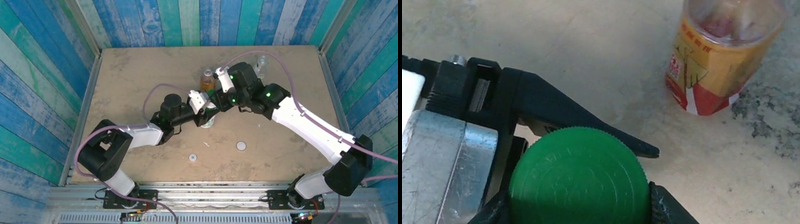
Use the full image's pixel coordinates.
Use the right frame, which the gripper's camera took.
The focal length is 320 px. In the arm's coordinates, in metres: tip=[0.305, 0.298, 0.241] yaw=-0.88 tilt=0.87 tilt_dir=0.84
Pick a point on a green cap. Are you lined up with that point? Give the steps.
Green cap: pixel (579, 199)
Going straight down, the gripper lands at: (581, 204)
Gap right in the picture: about 0.001 m
Gap up in the picture: about 0.001 m
Picture right, in the arm's axes = (cos(yaw), sin(yaw)) = (cos(-0.88), sin(-0.88)) = (0.637, -0.771)
Picture up, in the arm's axes = (-sin(yaw), cos(yaw)) = (0.771, 0.637)
Move = gap right * picture right + gap up * picture up = 0.001 * (0.637, -0.771) + 0.001 * (0.771, 0.637) = (0.001, 0.000) m
Goal = tip + move = (0.305, 0.298) + (0.001, 0.000) = (0.306, 0.298) m
Length of the move = sqrt(0.001^2 + 0.000^2) = 0.001 m
Lined up (within 0.02 m)? 0.001 < 0.02, so yes
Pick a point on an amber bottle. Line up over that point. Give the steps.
Amber bottle: pixel (728, 39)
Going straight down, the gripper lands at: (581, 204)
Gap right in the picture: about 0.078 m
Gap up in the picture: about 0.103 m
Picture right, in the arm's axes = (cos(yaw), sin(yaw)) = (cos(-0.88), sin(-0.88)) = (0.637, -0.771)
Picture up, in the arm's axes = (-sin(yaw), cos(yaw)) = (0.771, 0.637)
Move = gap right * picture right + gap up * picture up = 0.078 * (0.637, -0.771) + 0.103 * (0.771, 0.637) = (0.129, 0.005) m
Goal = tip + move = (0.305, 0.298) + (0.129, 0.005) = (0.434, 0.303) m
Length of the move = sqrt(0.129^2 + 0.005^2) = 0.129 m
Lined up to begin with (within 0.02 m)? 0.129 >= 0.02, so no
